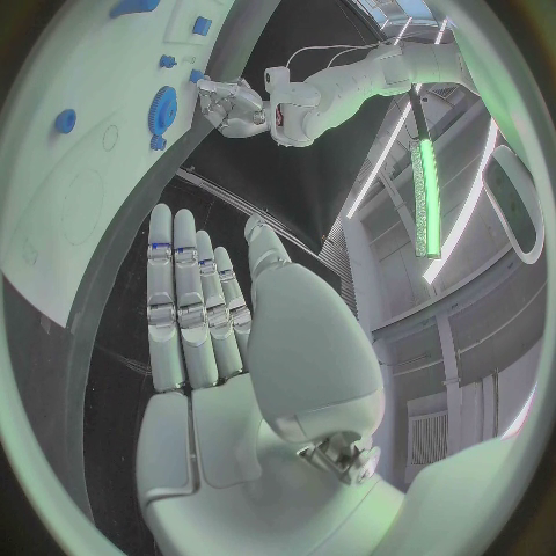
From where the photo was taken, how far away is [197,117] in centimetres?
30.6

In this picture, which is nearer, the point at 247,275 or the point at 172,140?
the point at 172,140

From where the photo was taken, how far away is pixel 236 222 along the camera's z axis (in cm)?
89.9

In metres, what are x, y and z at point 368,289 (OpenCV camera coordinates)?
(1.360, 0.131, 1.972)

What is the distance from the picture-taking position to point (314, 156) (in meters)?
1.050

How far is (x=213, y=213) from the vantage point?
823 mm

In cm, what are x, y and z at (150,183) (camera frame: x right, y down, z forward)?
(-24.1, -14.8, 22.9)

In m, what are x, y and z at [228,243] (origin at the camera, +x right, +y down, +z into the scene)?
(-0.240, -0.147, 0.828)

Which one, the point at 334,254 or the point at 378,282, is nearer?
the point at 334,254

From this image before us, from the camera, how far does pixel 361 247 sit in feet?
7.617

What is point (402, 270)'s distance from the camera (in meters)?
2.148

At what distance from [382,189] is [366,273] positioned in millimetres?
1763

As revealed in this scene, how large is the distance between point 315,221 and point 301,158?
475 mm

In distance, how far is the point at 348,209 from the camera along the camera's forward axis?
254.9 cm

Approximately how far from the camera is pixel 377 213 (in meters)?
2.673

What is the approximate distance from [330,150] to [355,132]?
0.886 feet

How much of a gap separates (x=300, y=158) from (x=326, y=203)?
1.332 ft

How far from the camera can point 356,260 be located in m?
2.010

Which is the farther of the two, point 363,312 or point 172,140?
point 363,312

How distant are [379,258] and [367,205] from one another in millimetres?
939

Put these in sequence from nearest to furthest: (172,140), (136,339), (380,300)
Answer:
(172,140), (136,339), (380,300)

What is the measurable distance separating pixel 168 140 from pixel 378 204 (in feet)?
11.701

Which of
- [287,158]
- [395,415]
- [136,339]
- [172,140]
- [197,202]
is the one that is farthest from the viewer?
[395,415]
